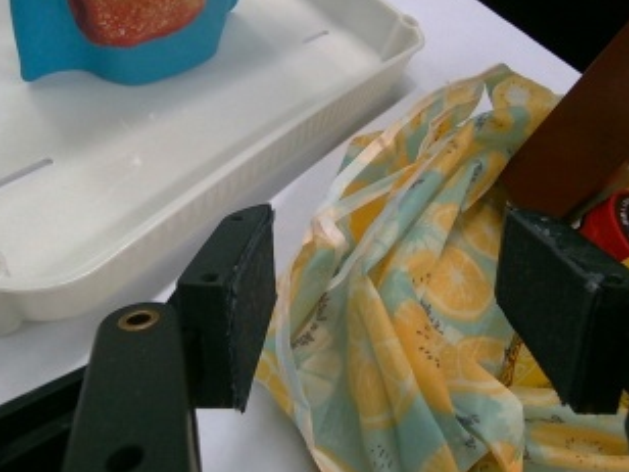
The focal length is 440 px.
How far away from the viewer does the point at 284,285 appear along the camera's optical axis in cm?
17.2

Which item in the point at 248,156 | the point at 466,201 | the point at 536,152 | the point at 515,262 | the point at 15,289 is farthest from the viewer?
the point at 536,152

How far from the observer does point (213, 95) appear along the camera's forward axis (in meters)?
0.267

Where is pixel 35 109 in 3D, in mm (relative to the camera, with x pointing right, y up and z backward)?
(-134, 61, -220)

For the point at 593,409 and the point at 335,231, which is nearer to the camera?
the point at 593,409

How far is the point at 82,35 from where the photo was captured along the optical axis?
22.4 cm

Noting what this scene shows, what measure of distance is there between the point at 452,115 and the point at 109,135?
0.204 meters

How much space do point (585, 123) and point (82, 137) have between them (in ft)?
0.827

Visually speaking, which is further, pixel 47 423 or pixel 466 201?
pixel 466 201

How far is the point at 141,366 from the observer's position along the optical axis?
0.062 m

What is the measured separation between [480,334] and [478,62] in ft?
0.957

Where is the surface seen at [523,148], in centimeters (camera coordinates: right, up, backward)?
(12.3, 5.1, -25.1)

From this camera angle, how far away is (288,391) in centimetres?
15.7

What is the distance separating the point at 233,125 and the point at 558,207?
191 millimetres

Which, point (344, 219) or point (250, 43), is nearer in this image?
point (344, 219)

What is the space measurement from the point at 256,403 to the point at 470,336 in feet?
0.396

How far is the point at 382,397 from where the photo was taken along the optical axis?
14.7cm

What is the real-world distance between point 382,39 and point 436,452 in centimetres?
30.6

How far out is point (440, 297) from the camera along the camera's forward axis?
0.781 feet

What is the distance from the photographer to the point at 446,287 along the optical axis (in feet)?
0.796

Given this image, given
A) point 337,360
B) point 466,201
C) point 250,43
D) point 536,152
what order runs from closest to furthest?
point 337,360, point 466,201, point 536,152, point 250,43

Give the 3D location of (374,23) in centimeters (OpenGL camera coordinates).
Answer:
(4.8, 16.7, -34.3)

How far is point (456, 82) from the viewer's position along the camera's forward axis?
0.272 m
